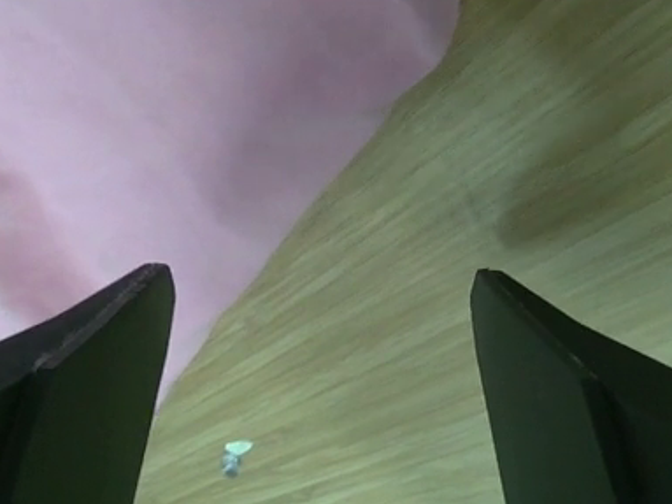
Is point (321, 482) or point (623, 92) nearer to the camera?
point (623, 92)

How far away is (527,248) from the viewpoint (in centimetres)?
15.4

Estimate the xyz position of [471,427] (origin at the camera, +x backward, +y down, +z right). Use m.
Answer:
(-0.200, 0.050, 0.039)

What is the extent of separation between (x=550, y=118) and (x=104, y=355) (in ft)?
0.301

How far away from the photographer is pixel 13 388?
0.080 m

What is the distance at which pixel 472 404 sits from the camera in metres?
0.194

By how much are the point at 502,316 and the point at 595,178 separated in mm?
35

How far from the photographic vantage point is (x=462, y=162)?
14.7 centimetres

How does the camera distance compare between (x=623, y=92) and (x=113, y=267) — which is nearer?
(x=623, y=92)

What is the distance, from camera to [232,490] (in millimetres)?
287

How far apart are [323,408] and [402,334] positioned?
5.1cm

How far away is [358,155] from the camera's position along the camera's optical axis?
6.16 inches

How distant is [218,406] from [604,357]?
0.179m

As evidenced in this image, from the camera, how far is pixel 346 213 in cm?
16.9

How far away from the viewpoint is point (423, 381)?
7.73 inches

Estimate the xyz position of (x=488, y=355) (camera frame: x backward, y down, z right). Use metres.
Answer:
(-0.139, 0.020, 0.030)

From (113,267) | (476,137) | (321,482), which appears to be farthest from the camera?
(321,482)

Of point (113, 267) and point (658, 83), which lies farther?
point (113, 267)

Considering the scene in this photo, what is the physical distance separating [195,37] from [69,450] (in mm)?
95

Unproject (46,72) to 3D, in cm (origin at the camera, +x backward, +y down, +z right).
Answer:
(-17.9, -4.8, -7.7)

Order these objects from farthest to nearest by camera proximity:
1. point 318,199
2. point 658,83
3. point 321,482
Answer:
point 321,482
point 318,199
point 658,83

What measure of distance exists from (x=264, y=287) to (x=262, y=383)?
0.046 meters

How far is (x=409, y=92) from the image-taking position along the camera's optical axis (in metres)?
0.141
